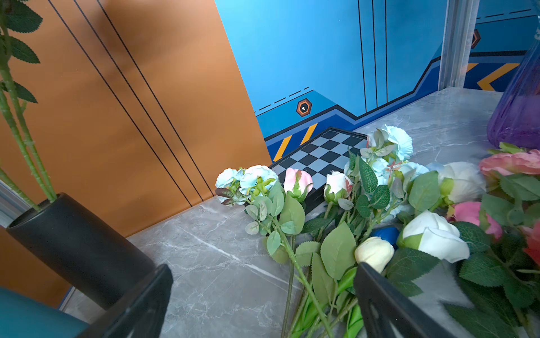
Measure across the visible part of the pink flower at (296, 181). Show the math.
Actual size ≈ 5.0 cm
Edges: (285, 179), (312, 184)
Size in the image = √((312 − 285)² + (184 − 179)²) = 27 px
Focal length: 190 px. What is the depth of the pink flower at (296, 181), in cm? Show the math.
Depth = focal length × actual size / size in the image = 190 × 5.0 / 27 = 35.2 cm
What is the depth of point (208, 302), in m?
0.30
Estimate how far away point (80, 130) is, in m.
0.43
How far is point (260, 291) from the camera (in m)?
0.29
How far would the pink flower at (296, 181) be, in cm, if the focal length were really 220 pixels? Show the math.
Depth = focal length × actual size / size in the image = 220 × 5.0 / 27 = 40.7 cm
